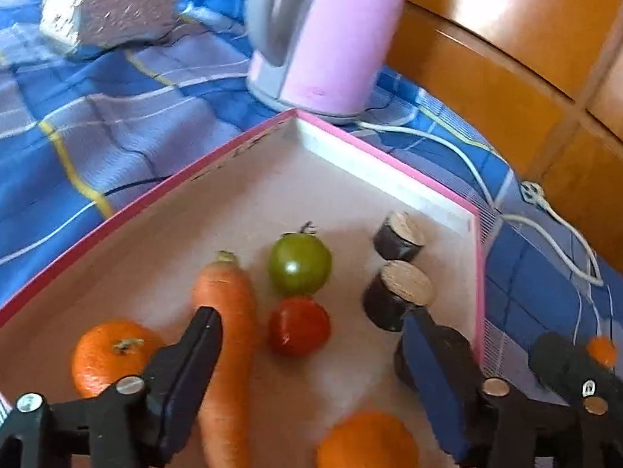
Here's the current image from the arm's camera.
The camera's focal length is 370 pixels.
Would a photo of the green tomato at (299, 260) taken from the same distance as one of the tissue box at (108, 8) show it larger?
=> no
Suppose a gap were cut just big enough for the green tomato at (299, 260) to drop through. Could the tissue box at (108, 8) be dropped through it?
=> no
